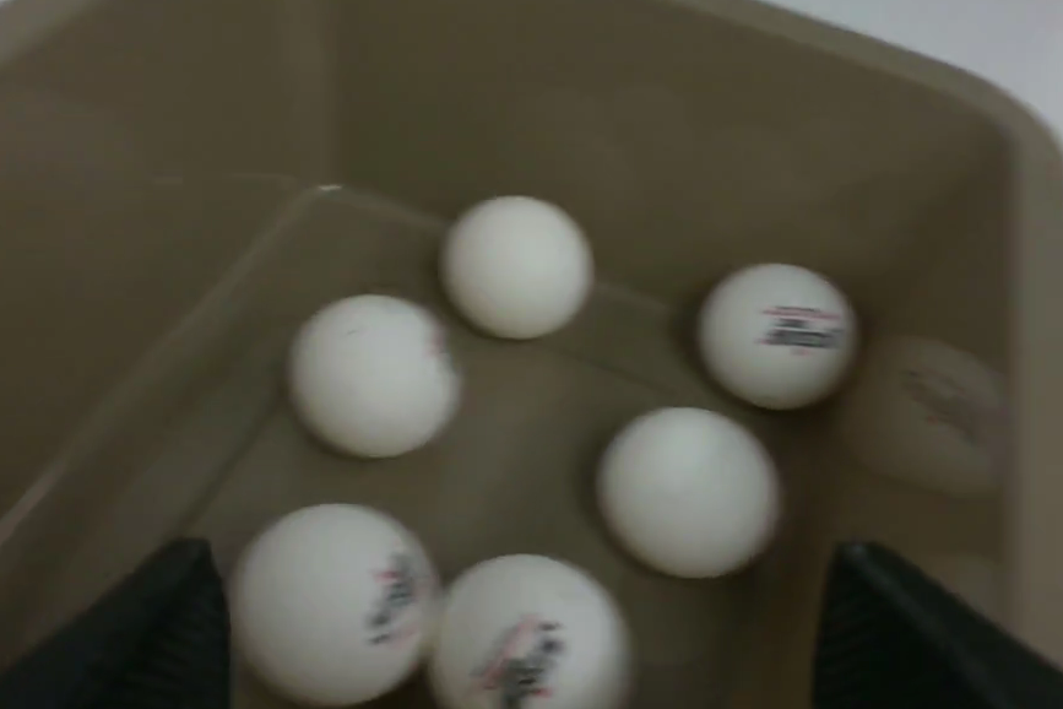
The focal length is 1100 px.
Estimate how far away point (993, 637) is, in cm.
9.4
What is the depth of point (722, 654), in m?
0.270
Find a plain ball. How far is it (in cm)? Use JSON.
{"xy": [374, 372], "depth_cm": 26.2}
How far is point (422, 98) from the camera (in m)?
0.331
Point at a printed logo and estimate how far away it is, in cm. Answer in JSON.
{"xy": [510, 675], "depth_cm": 21.8}
